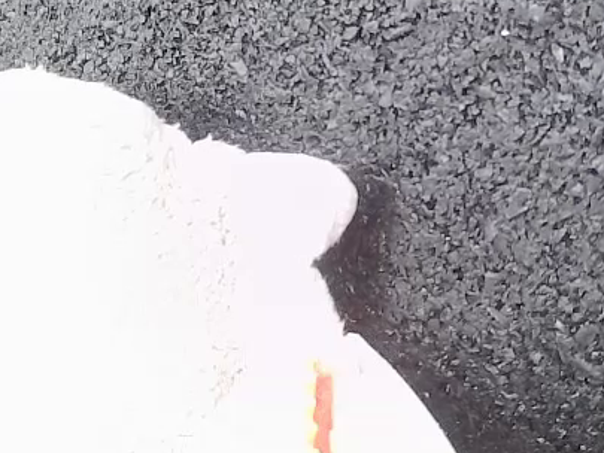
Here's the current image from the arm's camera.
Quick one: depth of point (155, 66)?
about 12.5 centimeters
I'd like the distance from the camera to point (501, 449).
about 10.0 centimeters
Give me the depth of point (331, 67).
about 10.9 centimeters
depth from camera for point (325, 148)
about 11.0 centimeters
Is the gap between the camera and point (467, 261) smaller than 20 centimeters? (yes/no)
yes
